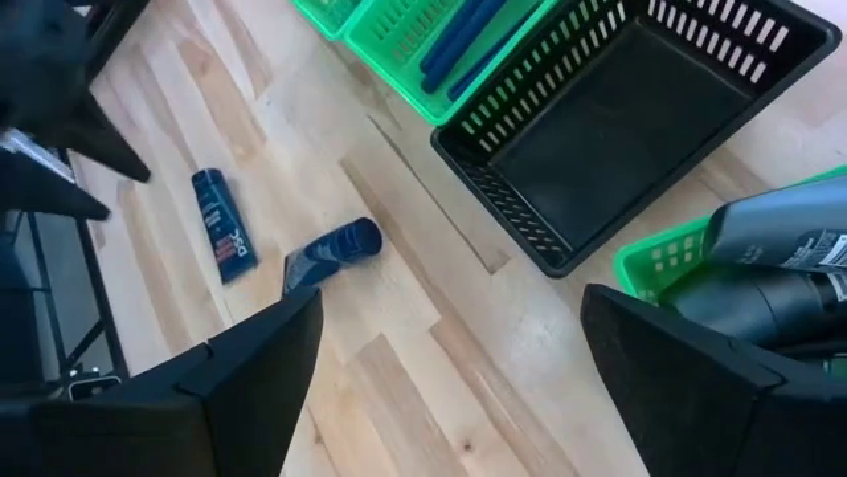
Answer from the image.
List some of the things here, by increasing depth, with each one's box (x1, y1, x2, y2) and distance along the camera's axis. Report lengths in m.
- black bottle: [703, 176, 847, 273], 0.148 m
- black bottle: [659, 265, 847, 347], 0.177 m
- green plastic basket: [614, 166, 847, 303], 0.204 m
- black plastic basket: [433, 0, 840, 277], 0.261 m
- dark blue tube: [282, 217, 382, 297], 0.295 m
- dark blue tube: [447, 1, 541, 101], 0.298 m
- dark blue tube: [422, 0, 506, 94], 0.306 m
- green plastic basket: [345, 0, 560, 126], 0.318 m
- dark blue tube: [192, 168, 258, 284], 0.383 m

